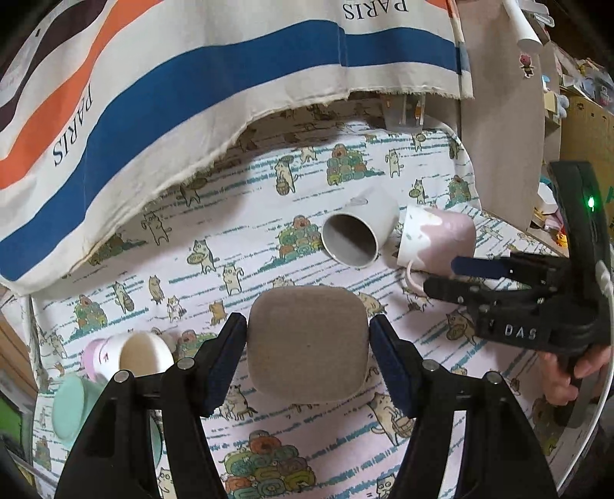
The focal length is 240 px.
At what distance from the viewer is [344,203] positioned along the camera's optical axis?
37.5 centimetres

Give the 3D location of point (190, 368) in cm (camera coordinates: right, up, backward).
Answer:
(-4.1, -4.0, -7.0)

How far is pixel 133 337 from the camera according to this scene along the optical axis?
0.172m

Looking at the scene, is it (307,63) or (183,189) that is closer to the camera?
(307,63)

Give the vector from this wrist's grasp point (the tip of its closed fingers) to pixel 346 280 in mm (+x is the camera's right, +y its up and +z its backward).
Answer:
(54, 4, -173)

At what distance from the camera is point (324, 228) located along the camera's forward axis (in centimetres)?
31.9

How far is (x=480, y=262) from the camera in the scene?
0.174 metres

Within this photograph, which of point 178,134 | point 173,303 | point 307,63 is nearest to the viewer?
point 178,134

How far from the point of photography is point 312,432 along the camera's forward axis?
15.6 cm

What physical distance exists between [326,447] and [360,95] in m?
0.622

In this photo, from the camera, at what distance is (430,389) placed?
0.060 metres

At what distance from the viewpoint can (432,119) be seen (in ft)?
1.329

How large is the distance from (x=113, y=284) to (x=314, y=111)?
0.498m

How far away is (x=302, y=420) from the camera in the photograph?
0.166 m

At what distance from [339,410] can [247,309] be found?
0.168 m

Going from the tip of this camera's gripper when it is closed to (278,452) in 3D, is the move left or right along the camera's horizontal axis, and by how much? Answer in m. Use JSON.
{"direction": "left", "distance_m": 0.022}

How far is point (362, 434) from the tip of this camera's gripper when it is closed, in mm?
119

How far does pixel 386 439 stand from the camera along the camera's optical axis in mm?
138

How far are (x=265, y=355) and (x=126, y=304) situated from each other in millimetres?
322

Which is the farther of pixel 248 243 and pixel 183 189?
pixel 248 243

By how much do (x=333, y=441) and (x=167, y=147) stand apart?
28.4cm

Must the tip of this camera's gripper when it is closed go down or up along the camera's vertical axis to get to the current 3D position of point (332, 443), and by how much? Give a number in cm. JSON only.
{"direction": "down", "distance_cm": 11.5}

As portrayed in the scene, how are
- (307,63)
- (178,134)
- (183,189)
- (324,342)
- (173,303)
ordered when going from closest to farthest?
1. (324,342)
2. (178,134)
3. (307,63)
4. (183,189)
5. (173,303)

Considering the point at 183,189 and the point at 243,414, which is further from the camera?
the point at 183,189

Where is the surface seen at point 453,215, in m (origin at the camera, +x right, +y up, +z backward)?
(0.175, 0.048, -0.237)

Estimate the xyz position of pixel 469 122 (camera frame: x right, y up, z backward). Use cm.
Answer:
(34.8, 28.5, -35.0)

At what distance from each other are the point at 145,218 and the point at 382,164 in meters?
0.380
